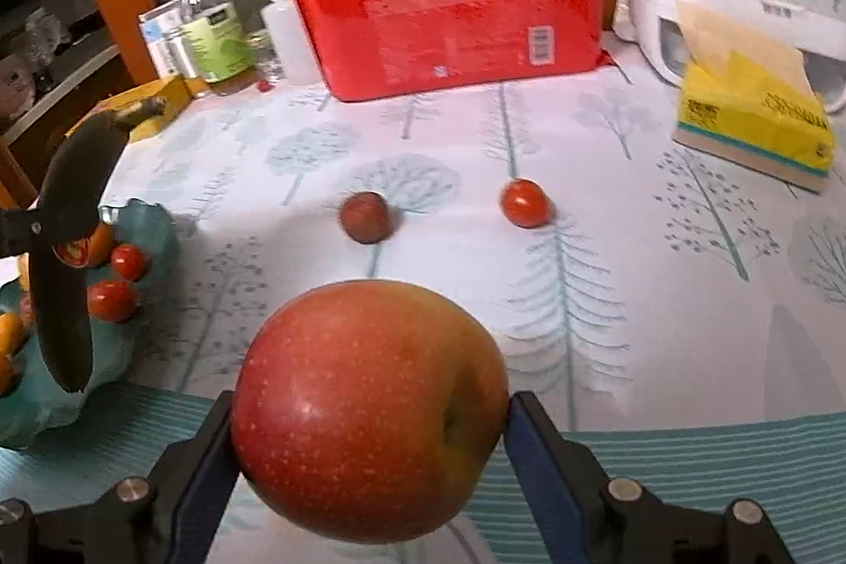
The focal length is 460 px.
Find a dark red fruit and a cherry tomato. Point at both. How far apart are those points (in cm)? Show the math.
Dark red fruit: pixel (366, 217), depth ≈ 27.3 cm
Cherry tomato: pixel (525, 202), depth ≈ 25.4 cm
Offset in the image plane ≈ 9.3 cm
Depth offset = 27.3 − 25.4 = 1.9 cm
Total distance = √(offset in the image plane² + depth offset²) = √(9.3² + 1.9²) = 9.5 cm
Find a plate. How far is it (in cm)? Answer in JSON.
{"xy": [103, 348], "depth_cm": 27.4}
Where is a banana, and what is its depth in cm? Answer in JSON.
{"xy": [66, 316], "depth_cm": 18.4}
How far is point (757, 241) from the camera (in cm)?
21.3
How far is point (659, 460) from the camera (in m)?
0.157
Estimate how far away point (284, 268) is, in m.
0.291
